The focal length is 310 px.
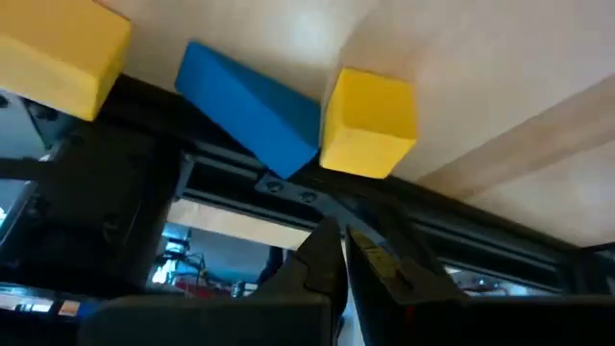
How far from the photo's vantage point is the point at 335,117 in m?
0.121

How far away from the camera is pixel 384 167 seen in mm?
131

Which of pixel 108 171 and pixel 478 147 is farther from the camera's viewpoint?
pixel 478 147

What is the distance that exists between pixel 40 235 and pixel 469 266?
258mm

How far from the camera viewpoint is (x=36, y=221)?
0.343 feet

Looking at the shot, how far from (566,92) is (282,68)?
11.3cm

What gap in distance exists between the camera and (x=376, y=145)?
0.391 ft

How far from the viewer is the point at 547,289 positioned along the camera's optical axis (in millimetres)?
272

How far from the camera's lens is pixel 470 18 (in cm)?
9.9

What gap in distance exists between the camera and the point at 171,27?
0.114 metres

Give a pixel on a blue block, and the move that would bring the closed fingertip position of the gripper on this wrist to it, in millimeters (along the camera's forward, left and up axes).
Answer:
[252, 108], offset (17, 34, 46)

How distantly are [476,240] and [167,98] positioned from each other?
0.216 metres

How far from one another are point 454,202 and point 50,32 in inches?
8.58

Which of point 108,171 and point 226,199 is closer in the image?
point 108,171

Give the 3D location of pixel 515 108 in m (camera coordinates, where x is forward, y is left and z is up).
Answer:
(0.132, -0.088, 0.029)

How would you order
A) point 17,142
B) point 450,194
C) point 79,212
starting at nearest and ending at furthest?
point 79,212, point 17,142, point 450,194

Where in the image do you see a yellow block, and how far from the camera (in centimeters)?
(367, 123), 11.4 centimeters

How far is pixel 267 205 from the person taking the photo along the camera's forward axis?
7.47 inches

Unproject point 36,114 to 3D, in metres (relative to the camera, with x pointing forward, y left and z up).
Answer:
(0.125, 0.111, 0.025)
